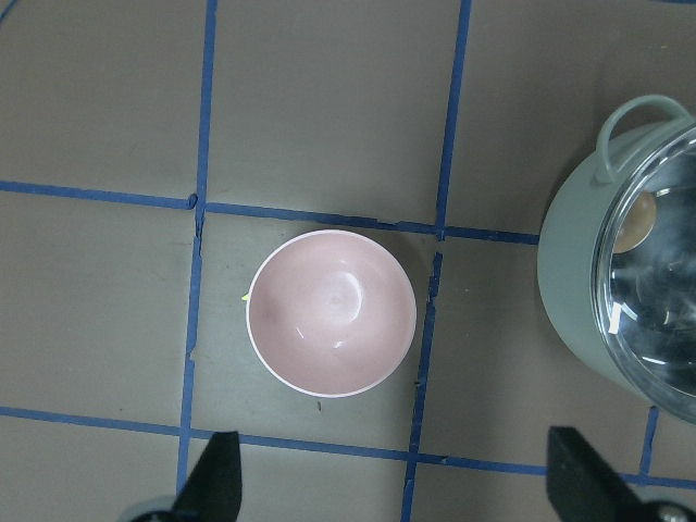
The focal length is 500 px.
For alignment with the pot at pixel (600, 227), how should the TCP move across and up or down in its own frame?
right 6.8 in and up 2.4 in
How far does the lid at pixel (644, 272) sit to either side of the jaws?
right 10.0 in
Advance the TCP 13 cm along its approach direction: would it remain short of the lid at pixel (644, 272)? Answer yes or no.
yes
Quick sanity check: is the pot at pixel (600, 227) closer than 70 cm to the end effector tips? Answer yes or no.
yes
